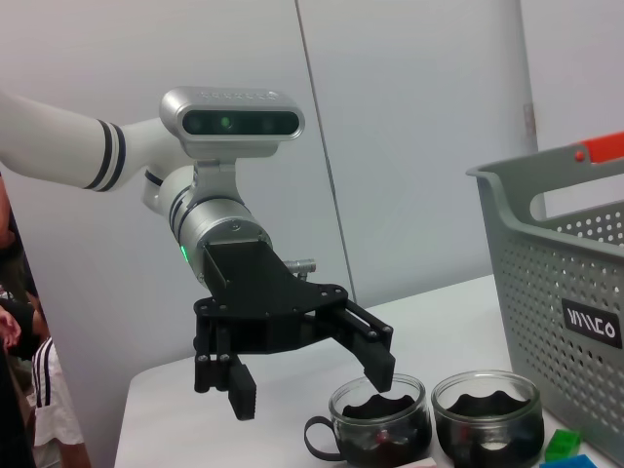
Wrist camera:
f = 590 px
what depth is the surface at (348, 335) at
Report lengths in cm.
37.8 centimeters
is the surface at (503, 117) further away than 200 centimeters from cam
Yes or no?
no
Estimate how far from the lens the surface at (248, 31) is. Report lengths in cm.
76.2 centimeters
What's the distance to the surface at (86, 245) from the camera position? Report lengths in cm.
76.1 centimeters
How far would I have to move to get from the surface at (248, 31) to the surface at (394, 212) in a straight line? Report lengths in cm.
31.5 centimeters
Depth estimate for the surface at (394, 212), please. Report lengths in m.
0.849 meters
